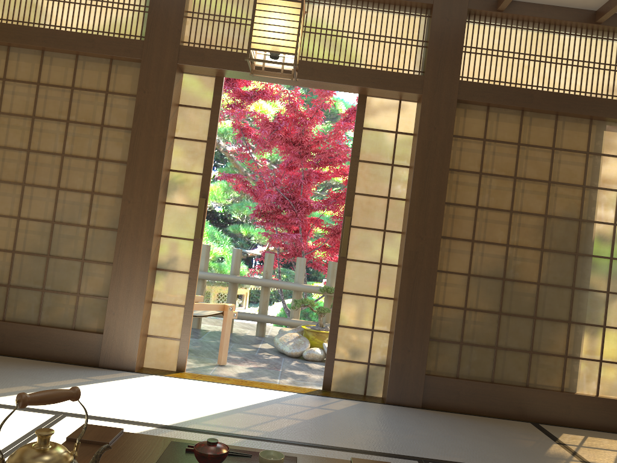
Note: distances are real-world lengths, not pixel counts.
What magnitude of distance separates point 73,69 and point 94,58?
175mm

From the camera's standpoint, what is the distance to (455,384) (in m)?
3.82

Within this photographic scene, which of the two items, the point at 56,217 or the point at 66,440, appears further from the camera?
the point at 56,217

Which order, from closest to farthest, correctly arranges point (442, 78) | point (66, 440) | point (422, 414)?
point (66, 440) → point (422, 414) → point (442, 78)

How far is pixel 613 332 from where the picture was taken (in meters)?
3.89

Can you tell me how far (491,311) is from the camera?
12.7ft

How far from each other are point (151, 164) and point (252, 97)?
3.75m

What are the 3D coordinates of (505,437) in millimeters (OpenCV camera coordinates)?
(1223, 1279, 3313)

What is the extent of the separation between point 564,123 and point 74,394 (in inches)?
152

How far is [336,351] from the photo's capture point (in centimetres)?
399

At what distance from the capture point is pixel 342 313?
400 cm

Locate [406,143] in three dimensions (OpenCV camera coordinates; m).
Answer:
(0.74, -0.66, 4.05)

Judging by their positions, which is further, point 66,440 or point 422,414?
point 422,414

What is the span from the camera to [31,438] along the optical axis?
2409 millimetres

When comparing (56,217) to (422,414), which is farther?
(56,217)

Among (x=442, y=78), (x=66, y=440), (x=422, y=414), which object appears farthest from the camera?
(x=442, y=78)

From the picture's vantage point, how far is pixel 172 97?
152 inches

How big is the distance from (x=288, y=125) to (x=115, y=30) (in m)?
2.77

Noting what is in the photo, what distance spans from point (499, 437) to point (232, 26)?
3359 mm

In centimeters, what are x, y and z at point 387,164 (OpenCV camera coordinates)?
(59, -50, 403)

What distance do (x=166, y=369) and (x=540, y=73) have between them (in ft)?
11.6

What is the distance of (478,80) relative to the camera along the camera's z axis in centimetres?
395

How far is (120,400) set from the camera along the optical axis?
3.10 meters
